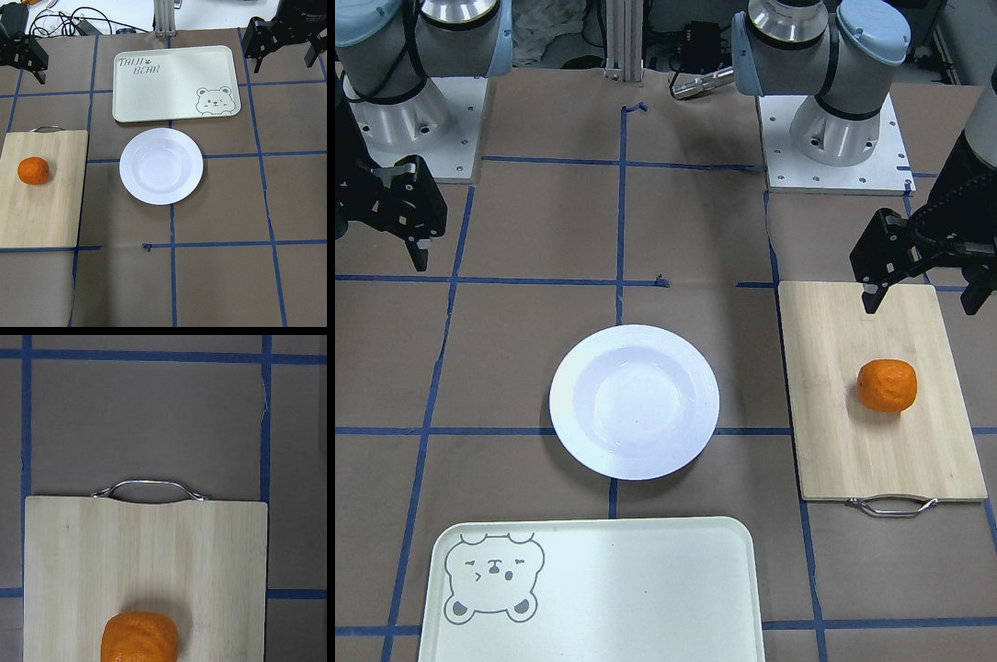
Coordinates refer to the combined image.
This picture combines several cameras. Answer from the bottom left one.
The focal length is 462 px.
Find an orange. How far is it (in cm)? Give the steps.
Location: (141, 650)
Edge pixels: (100, 650), (178, 650)
Span in the image = 178 - 100 = 78 px
Real span ≈ 7.0 cm
Depth = focal length * real span / span in the image = 462 * 7.0 / 78 = 41.5 cm
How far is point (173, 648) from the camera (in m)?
0.416
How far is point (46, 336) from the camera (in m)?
0.467
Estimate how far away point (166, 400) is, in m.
0.470
